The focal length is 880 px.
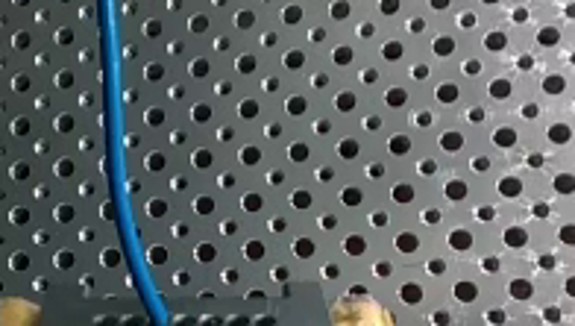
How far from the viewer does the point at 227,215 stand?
36.2 cm

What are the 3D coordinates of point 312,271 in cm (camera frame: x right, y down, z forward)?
(1.0, 4.3, 35.5)

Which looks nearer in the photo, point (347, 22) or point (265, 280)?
point (265, 280)

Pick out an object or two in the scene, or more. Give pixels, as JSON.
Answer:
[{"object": "blue cable", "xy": [112, 48]}]

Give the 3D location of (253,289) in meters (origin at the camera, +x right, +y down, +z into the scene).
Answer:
(-0.013, 0.051, 0.355)

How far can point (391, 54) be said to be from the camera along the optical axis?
0.38m

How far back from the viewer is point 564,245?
353mm

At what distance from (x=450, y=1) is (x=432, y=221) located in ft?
0.30

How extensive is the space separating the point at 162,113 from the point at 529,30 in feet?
0.50

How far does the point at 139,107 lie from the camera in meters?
0.37

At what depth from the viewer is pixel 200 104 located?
37.4 centimetres

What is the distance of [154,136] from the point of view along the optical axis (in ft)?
1.22

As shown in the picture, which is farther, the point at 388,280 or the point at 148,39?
the point at 148,39

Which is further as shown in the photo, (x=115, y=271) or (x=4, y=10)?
(x=4, y=10)

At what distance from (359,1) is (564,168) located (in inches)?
4.17

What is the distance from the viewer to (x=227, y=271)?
358mm

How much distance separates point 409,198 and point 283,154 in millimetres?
54

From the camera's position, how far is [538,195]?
358 millimetres
